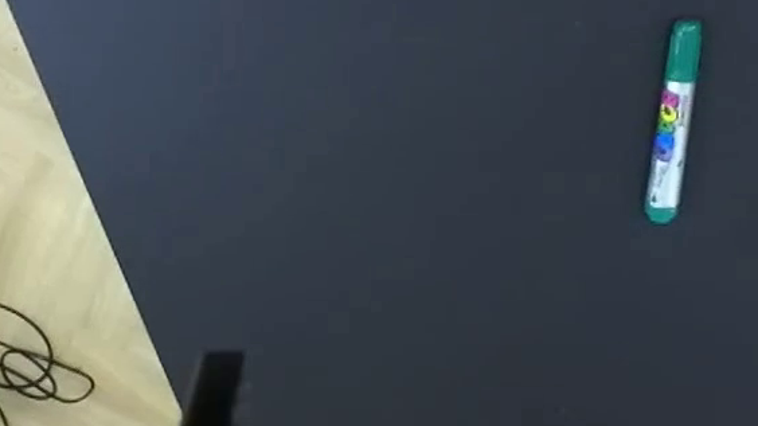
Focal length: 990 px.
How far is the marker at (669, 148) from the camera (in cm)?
57.4
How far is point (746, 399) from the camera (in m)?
0.649
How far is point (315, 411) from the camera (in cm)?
72.7
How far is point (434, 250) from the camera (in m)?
0.645
